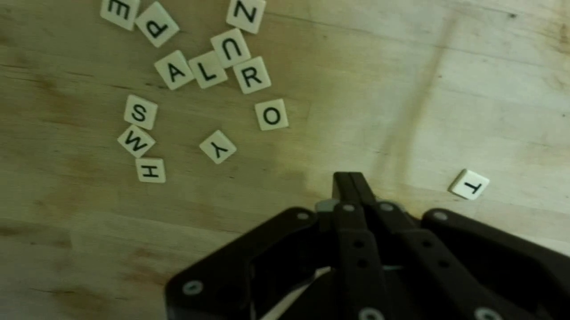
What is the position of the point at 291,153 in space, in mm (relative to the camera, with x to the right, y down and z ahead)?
(3, -6, 227)

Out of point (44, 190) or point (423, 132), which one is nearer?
point (423, 132)

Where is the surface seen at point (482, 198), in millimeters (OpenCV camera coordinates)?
(140, 27, 235)

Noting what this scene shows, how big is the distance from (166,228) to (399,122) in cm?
19.3

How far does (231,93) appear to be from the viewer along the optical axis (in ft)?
0.688

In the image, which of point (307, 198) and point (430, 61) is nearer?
point (430, 61)

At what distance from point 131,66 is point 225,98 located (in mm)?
61

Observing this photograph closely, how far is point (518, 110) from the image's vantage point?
206 millimetres

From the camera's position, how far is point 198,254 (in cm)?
27.1

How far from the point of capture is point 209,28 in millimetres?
193

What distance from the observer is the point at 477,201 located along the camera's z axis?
9.30 inches

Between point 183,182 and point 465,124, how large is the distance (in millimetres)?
198

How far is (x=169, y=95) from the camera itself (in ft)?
0.697

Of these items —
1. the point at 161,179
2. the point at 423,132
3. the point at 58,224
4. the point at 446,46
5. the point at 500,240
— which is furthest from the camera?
the point at 58,224

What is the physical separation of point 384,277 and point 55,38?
0.229m

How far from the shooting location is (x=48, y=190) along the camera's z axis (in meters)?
0.250

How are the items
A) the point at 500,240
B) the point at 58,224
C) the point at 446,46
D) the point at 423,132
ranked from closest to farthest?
1. the point at 500,240
2. the point at 446,46
3. the point at 423,132
4. the point at 58,224

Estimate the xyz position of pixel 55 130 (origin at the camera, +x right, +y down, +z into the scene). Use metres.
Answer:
(-0.161, -0.022, 0.227)

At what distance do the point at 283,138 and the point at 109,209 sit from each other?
0.150 metres

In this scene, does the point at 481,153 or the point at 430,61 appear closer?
the point at 430,61

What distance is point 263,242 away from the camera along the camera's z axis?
4.11 inches

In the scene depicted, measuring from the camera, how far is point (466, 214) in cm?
24.2
